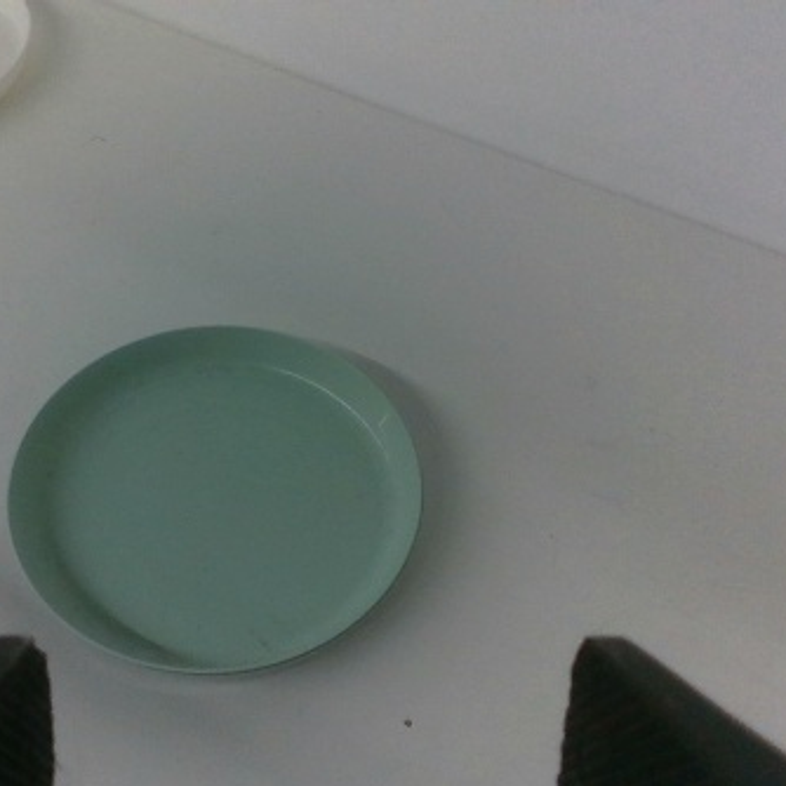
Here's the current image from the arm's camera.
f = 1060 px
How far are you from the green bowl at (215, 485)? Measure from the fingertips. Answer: 37.6 cm.
